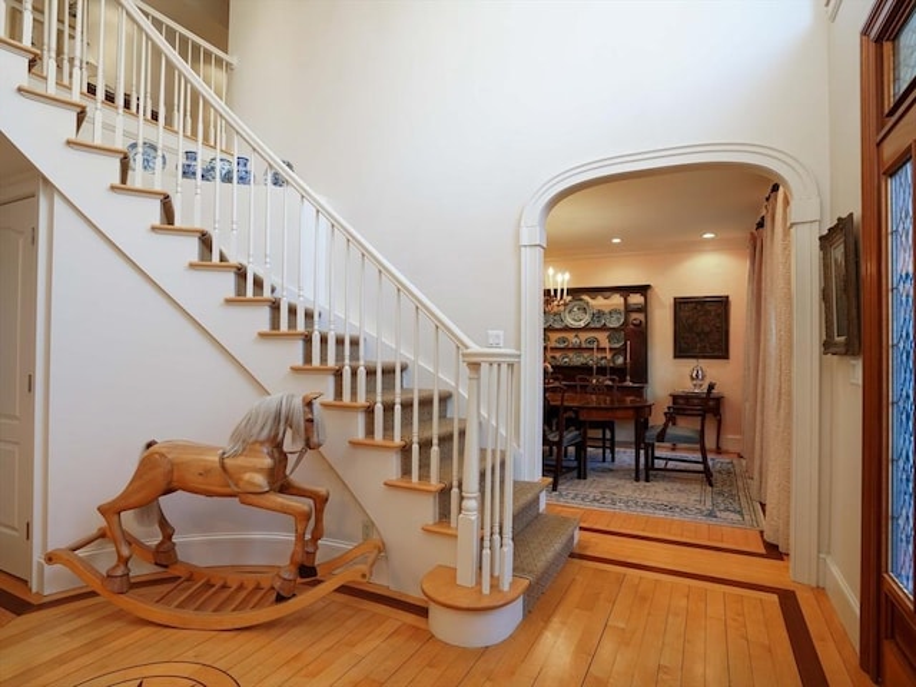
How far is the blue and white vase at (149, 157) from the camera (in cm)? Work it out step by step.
Edge pixels: (128, 156), (166, 156)
Physical size ≈ 25.0 cm
Apparent size = 166 - 128 = 38 px
Focal length ≈ 490 px
Distance from the camera = focal length × physical size / apparent size = 490 × 25.0 / 38 = 322.4 cm
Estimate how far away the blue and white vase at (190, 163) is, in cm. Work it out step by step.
Edge pixels: (190, 150), (188, 179)
Physical size ≈ 20.9 cm
Apparent size = √((190 - 188)² + (179 - 150)²) = 29 px
Distance from the camera = focal length × physical size / apparent size = 490 × 20.9 / 29 = 353.1 cm
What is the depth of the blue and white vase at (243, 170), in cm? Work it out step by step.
Edge pixels: (243, 155), (244, 185)
Physical size ≈ 20.9 cm
Apparent size = √((244 - 243)² + (185 - 155)²) = 30 px
Distance from the camera = focal length × physical size / apparent size = 490 × 20.9 / 30 = 341.4 cm
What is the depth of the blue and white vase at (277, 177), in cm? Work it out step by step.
Edge pixels: (265, 170), (295, 170)
Physical size ≈ 22.5 cm
Apparent size = 295 - 265 = 30 px
Distance from the camera = focal length × physical size / apparent size = 490 × 22.5 / 30 = 367.5 cm
